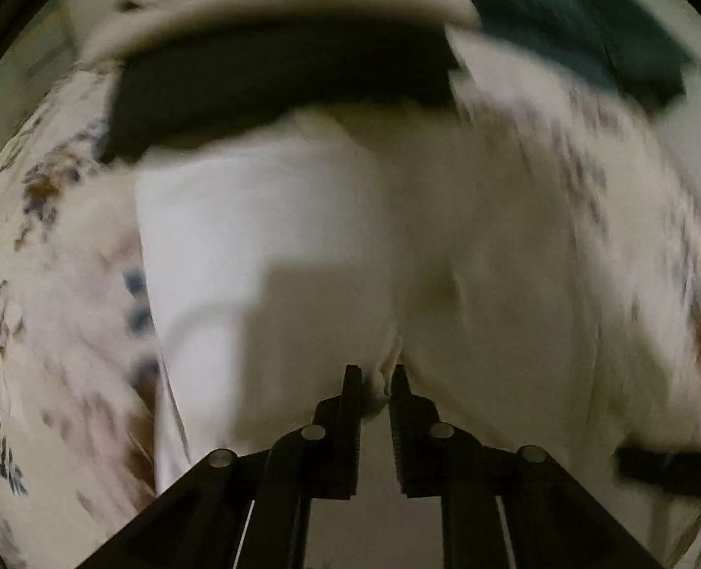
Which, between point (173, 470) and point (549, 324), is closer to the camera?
point (173, 470)

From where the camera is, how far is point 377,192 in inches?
7.46

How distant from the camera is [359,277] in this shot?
16.7cm

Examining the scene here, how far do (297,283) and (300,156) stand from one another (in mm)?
95

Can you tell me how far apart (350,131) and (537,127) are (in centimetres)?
20.7

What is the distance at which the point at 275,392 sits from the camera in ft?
0.463

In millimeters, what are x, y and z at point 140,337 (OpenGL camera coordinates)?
(-121, -29, -140)

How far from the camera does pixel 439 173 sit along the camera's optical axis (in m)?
0.201

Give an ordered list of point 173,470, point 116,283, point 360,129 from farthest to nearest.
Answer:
1. point 360,129
2. point 116,283
3. point 173,470

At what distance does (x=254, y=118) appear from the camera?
182 mm

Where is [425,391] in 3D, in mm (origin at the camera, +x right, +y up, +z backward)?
(40, -57, -150)

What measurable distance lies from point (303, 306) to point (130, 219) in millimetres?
148

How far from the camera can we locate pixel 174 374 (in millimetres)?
139

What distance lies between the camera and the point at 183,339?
147mm

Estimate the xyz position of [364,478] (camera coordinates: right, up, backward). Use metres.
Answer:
(0.006, -0.096, -0.128)

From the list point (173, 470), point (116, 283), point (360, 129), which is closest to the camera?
point (173, 470)

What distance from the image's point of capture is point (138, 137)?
0.166 meters

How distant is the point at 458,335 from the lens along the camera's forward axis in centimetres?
16.1

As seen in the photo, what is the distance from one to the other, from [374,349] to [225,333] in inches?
3.15

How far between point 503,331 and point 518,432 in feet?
0.206

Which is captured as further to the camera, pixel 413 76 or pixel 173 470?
pixel 413 76

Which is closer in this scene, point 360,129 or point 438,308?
point 438,308

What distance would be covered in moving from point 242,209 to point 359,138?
0.099 metres
